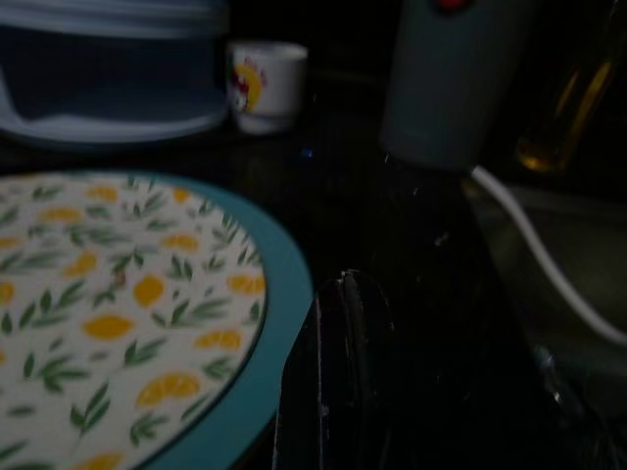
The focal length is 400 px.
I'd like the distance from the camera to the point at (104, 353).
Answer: 142 millimetres
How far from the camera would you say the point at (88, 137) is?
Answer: 328 millimetres
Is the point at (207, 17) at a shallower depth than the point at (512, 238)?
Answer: Yes
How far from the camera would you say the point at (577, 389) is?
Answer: 473 millimetres
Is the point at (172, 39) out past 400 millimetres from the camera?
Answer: No
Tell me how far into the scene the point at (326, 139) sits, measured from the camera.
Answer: 435 millimetres
